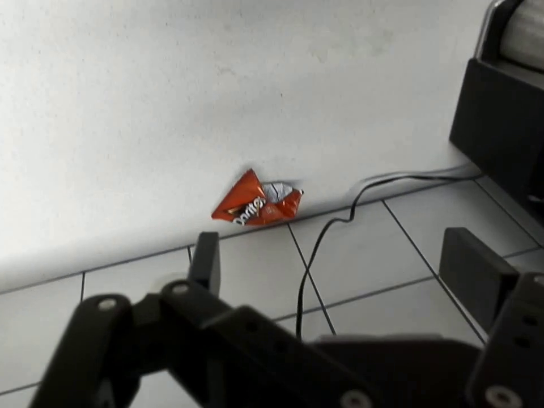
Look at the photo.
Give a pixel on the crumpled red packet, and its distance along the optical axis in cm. x=249, y=207, 70.4 cm
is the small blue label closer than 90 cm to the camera I can't answer that: there isn't a small blue label in the photo.
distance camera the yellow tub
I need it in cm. I don't see a yellow tub.
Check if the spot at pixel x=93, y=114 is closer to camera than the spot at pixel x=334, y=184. Yep
